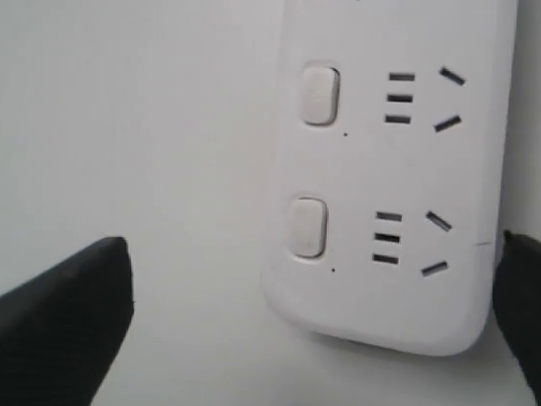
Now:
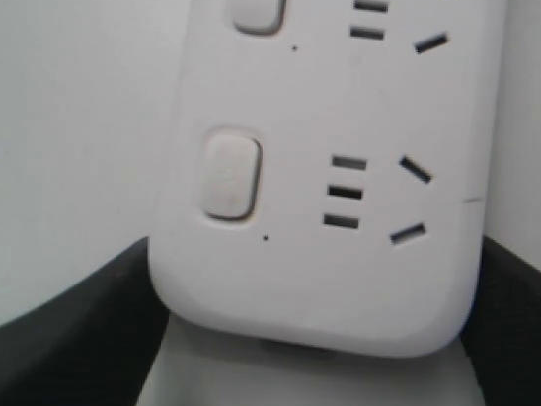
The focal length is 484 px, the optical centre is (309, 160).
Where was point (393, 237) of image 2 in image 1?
[423, 271]
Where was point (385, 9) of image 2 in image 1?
[410, 100]
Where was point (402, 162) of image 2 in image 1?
[428, 215]
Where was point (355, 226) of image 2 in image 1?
[396, 262]
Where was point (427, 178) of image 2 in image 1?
[448, 227]
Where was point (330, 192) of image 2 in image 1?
[376, 237]
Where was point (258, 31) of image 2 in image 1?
[320, 123]
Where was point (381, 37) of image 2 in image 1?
[408, 121]
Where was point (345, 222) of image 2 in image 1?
[388, 259]
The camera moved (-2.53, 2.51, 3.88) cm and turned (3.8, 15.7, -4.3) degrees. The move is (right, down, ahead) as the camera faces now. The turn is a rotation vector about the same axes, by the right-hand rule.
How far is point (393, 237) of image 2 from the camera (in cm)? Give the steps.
Same point in image 1: (423, 271)
Lens distortion: small
With the camera's turn undone = (423, 271) rotated by (-3.8, -15.7, 4.3) degrees = (279, 306)
Disparity in x = 279 - 393 = -114 px
Pixels from centre = 279 - 309 = -30 px
Depth = (focal length × move right - pixels from centre × move ahead) / disparity = (484 × (-2.53) - (-30) × 3.88) / (-114) = (-1224.52 - (-116.4)) / (-114) = -1108.12 / (-114) = 9.7 cm
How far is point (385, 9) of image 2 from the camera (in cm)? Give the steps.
Same point in image 1: (410, 100)
Lens distortion: small
With the camera's turn undone = (410, 100) rotated by (-3.8, -15.7, 4.3) degrees = (279, 136)
Disparity in y = 136 - 9 = 127 px
Pixels from centre = 136 - 160 = -24 px
Depth = (focal length × move down - pixels from centre × move ahead) / disparity = (484 × 2.51 - (-24) × 3.88) / 127 = (1214.84 - (-93.12)) / 127 = 1307.96 / 127 = 10.3 cm
